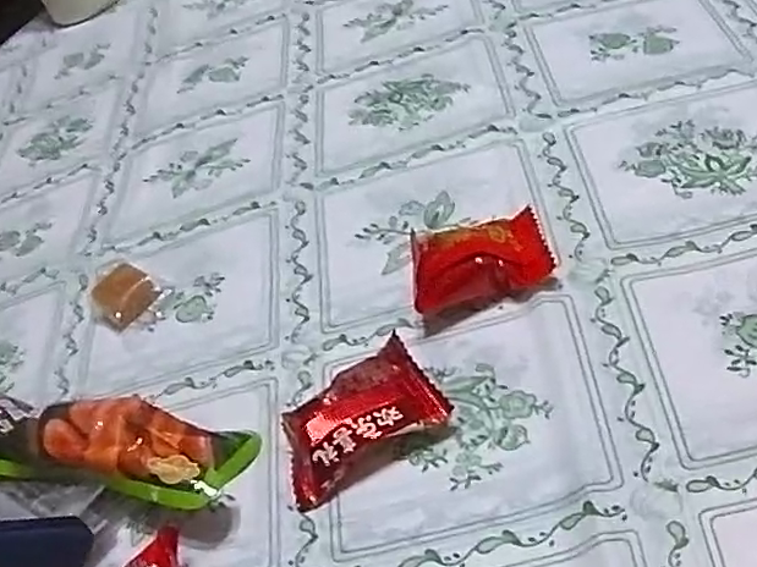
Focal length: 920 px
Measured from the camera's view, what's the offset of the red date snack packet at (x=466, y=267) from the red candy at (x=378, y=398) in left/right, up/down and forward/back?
Right 1.0 in / up 1.6 in / forward 0.9 in.

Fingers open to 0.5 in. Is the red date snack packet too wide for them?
Yes.

